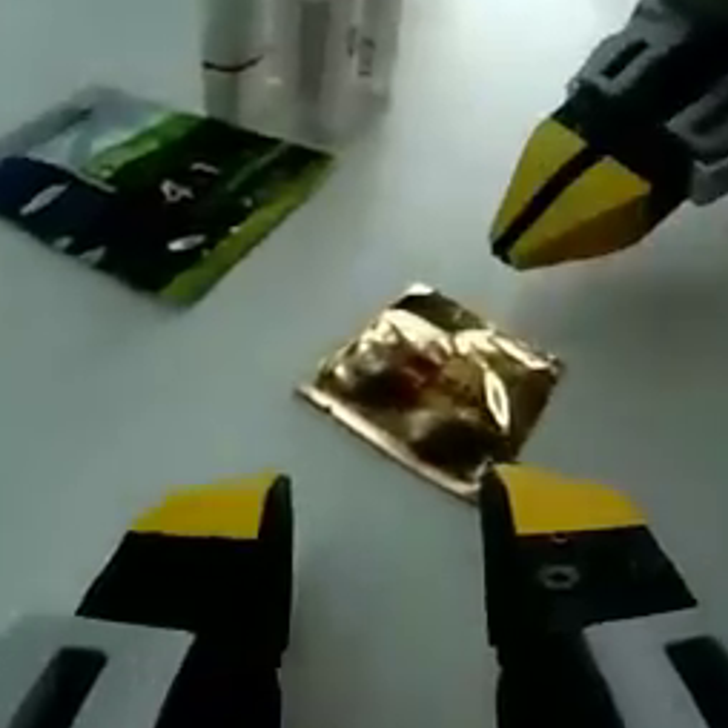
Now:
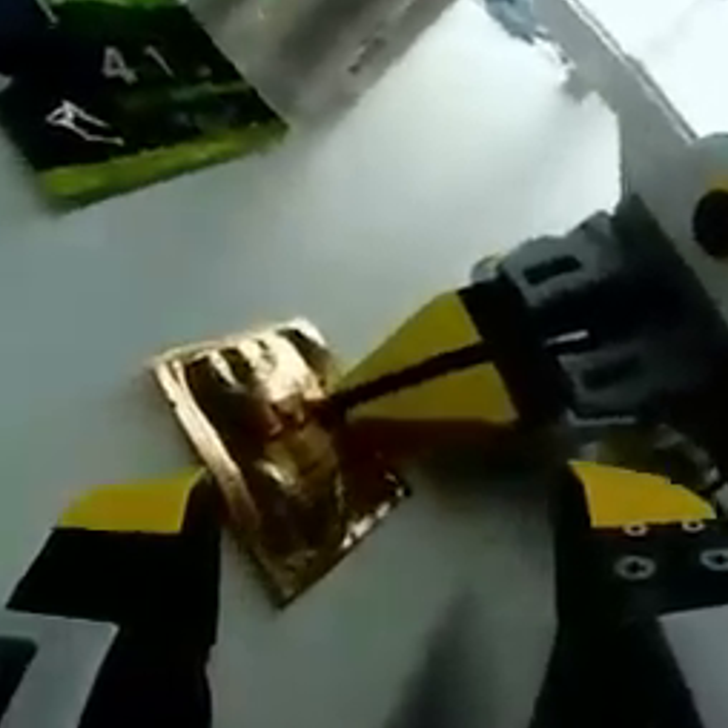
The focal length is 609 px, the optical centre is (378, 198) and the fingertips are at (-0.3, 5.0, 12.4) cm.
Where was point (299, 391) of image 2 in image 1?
[432, 340]
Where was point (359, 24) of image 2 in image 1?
[332, 43]
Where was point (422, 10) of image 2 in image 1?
out of view
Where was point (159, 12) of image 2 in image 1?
[189, 135]
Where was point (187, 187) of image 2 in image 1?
[278, 240]
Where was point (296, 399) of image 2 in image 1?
[432, 347]
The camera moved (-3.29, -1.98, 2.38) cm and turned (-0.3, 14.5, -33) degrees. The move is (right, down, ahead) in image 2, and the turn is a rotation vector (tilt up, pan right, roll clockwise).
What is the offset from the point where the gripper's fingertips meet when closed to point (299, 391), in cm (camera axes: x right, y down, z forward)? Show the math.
Match in image 1: (432, 340)
Lens distortion: small
Corrected for the turn = (432, 340) rotated by (0.3, -14.5, 33) degrees = (197, 303)
Parallax in x = 197 − 299 = -102 px
Pixels from centre = 197 − 378 = -181 px
Depth = (focal length × move right − pixels from centre × move ahead) ÷ parallax = (609 × (-3.29) − (-181) × 2.38) ÷ (-102) = (-2003.61 − (-430.78)) ÷ (-102) = -1572.83 ÷ (-102) = 15.4 cm
Right of the camera ≈ -2.1 cm
Down from the camera ≈ 5.1 cm
Offset = (right, down, depth) − fingertips = (-2.1, 5.1, 15.4) − (-0.3, 5.0, 12.4) = (-1.8, 0.1, 3.0) cm
Would closing now pinch that exact spot? no
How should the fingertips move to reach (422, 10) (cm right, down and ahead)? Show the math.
Match in image 1: out of view, so can't triangulate
Depth by eye ≈ 27.4 cm
Right of the camera ≈ 2.1 cm
Down from the camera ≈ -8.8 cm
Offset = (right, down, depth) − fingertips = (2.1, -8.8, 27.4) − (-0.3, 5.0, 12.4) = (2.4, -13.8, 15.0) cm
Would closing now pinch that exact spot? no
